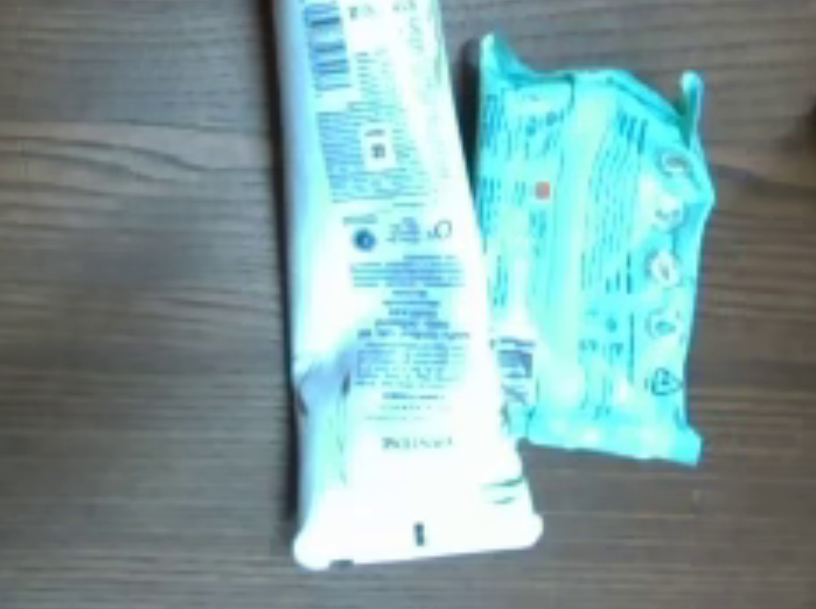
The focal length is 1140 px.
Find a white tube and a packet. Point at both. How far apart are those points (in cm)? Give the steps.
White tube: pixel (408, 467), depth ≈ 34.0 cm
Packet: pixel (597, 194), depth ≈ 35.6 cm
Difference in the image plane ≈ 10.2 cm
Depth difference = 35.6 - 34.0 = 1.6 cm
Total distance = √(difference in the image plane² + depth difference²) = √(10.2² + 1.6²) = 10.3 cm
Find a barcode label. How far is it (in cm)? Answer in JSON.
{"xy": [323, 19], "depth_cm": 33.2}
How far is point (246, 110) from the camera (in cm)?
37.0
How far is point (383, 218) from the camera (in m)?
0.336
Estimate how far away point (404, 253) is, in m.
0.336
